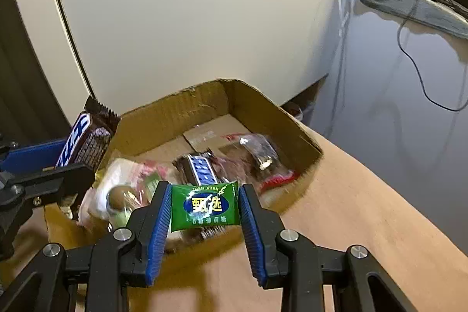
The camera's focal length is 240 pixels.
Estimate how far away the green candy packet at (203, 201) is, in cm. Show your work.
Real size: about 2.1 cm
Edges: (202, 185), (205, 227)
Apparent size = sqrt((205 - 202)^2 + (227 - 185)^2) = 42 px
Distance = focal length * real size / apparent size = 240 * 2.1 / 42 = 12.0 cm
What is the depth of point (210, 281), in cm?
18.3
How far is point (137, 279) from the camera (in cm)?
6.3
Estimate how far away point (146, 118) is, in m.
0.279
